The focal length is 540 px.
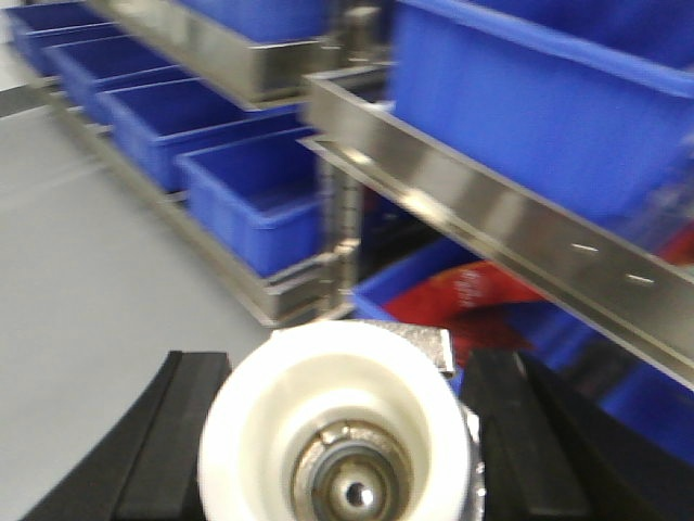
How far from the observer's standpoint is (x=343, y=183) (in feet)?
3.342

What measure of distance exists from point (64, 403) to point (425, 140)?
1.203m

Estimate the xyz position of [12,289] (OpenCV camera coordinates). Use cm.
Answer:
(-101.1, 14.1, 163.5)

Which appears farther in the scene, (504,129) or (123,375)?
(123,375)

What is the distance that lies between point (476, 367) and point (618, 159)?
0.459 m

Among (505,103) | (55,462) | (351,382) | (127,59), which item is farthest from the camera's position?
(127,59)

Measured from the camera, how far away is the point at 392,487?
109 mm

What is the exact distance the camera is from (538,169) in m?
0.571

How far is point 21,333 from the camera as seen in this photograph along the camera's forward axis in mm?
1518

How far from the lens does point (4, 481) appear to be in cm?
122.3

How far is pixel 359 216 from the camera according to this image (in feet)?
3.416

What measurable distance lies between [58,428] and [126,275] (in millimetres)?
508

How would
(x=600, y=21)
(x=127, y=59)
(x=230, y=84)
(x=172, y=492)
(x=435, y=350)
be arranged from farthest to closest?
(x=127, y=59) → (x=230, y=84) → (x=600, y=21) → (x=435, y=350) → (x=172, y=492)

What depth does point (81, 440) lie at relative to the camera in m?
1.299

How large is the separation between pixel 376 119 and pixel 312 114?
0.464 ft

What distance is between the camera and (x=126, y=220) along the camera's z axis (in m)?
1.871

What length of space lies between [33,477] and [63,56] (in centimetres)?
120.6

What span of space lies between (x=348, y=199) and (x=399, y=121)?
0.364 meters

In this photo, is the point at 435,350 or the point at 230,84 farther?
the point at 230,84

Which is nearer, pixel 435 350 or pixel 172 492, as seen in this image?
pixel 172 492

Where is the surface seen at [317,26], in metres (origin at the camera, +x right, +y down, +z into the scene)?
(-0.050, -0.363, 0.905)

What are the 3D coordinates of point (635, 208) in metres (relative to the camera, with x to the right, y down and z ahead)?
(0.278, -0.032, 0.522)

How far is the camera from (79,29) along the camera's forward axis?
187.0 centimetres
